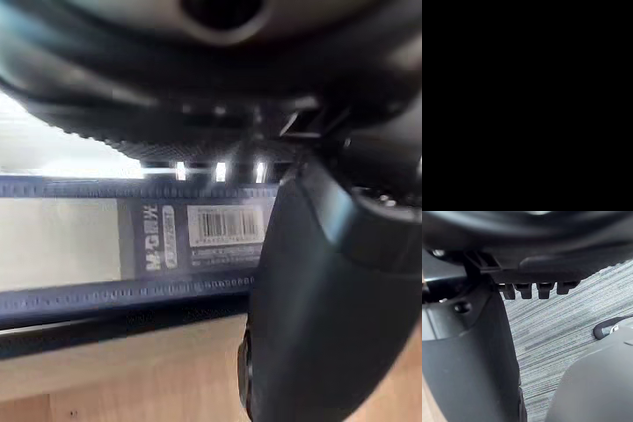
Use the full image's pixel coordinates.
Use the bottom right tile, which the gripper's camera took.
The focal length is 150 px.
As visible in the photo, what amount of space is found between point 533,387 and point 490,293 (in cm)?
62.8

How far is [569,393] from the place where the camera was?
12.1 cm

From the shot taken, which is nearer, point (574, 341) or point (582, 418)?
point (582, 418)

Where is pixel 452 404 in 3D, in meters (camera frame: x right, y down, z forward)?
(-0.030, 0.034, 0.058)

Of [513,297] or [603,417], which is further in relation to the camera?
[513,297]

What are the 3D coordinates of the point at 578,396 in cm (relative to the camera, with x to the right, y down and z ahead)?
(3.9, 6.3, 11.4)

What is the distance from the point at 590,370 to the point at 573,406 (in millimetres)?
37

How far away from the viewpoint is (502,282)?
0.074 m

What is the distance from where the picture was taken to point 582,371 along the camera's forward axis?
0.136 metres

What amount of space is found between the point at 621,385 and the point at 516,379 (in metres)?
0.077

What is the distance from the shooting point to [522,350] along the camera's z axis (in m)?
0.630

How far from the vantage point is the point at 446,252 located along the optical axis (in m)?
0.050

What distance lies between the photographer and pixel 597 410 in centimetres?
9.7

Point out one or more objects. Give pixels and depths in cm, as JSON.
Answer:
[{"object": "grey carpet", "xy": [578, 319], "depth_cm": 55.2}]

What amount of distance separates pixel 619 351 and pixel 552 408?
0.272ft

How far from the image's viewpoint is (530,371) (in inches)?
24.23

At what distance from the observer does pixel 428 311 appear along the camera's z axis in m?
0.044

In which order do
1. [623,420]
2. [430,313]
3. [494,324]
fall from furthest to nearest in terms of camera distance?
[623,420], [494,324], [430,313]
